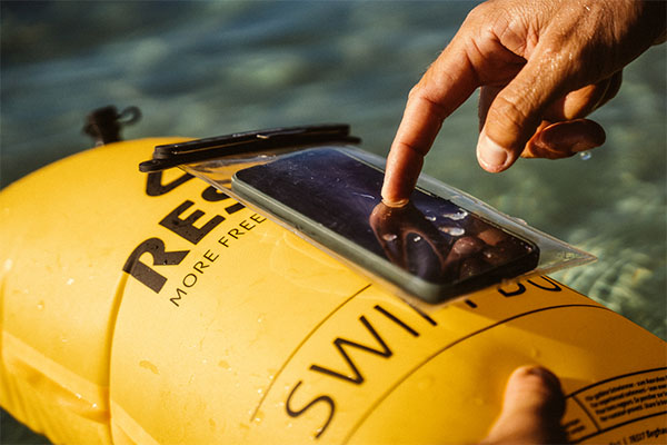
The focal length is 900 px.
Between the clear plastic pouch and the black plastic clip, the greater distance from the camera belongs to the black plastic clip.
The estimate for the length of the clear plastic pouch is 0.185 meters.
